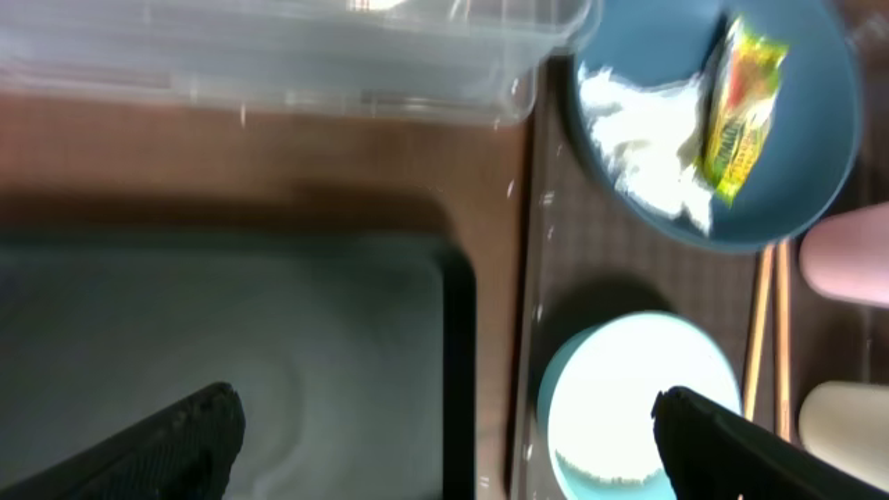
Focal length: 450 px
Projected onto the approach axis, the distance from the fingertips to the brown tray at column 609, row 270 comes to 196 millimeters.
Taken left-right from the claw, the brown tray at column 609, row 270 is located 109 millimeters to the right.
